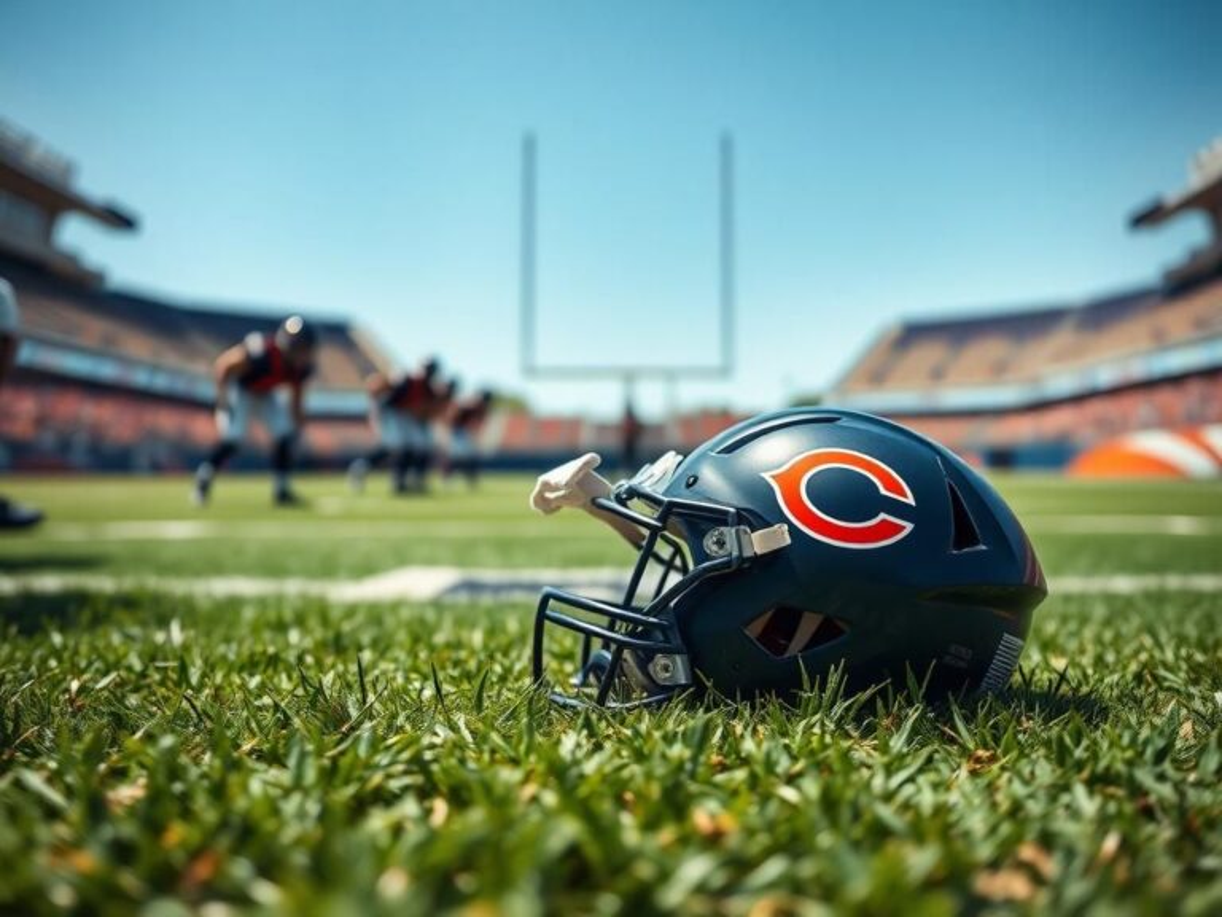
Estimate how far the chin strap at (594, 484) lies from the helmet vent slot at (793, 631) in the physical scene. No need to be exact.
roughly 16 centimeters

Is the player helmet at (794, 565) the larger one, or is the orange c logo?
the player helmet

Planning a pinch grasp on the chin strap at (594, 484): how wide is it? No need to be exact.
roughly 6 centimeters

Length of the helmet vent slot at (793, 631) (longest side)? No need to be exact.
roughly 6 centimeters

